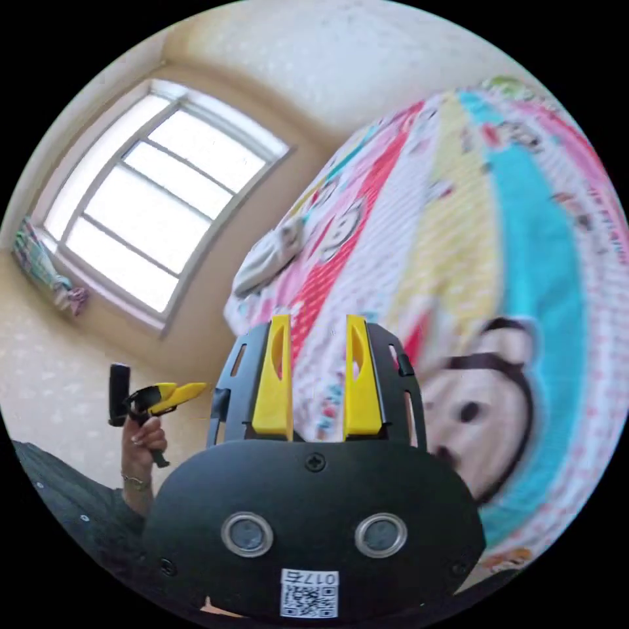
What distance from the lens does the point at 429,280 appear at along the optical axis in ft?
0.77

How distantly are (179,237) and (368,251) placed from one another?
1987mm

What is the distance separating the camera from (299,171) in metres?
1.63

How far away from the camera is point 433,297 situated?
0.22 metres

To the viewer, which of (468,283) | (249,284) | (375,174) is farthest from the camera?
(249,284)

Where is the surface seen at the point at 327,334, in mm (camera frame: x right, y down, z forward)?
(26, 25, 331)

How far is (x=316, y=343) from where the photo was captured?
33.9 cm

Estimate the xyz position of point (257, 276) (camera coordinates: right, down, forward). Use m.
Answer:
(-0.233, -0.181, 0.727)

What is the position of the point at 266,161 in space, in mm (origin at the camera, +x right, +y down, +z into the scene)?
(-578, -1938, 1707)

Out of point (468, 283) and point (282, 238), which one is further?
point (282, 238)

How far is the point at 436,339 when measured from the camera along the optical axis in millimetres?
196

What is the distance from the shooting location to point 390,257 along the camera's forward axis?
30.9 cm

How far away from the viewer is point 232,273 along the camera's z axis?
1613 millimetres

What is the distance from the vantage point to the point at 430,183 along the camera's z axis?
299mm

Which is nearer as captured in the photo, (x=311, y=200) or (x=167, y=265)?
(x=311, y=200)

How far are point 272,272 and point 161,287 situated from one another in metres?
1.59

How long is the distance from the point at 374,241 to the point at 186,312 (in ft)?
5.90

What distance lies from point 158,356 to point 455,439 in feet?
7.27

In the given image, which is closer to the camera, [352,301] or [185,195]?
[352,301]

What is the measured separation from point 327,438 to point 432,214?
425 mm

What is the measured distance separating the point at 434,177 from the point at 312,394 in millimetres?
539

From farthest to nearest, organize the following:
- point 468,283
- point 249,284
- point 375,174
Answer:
point 249,284 → point 375,174 → point 468,283

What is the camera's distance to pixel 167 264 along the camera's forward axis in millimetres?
1467
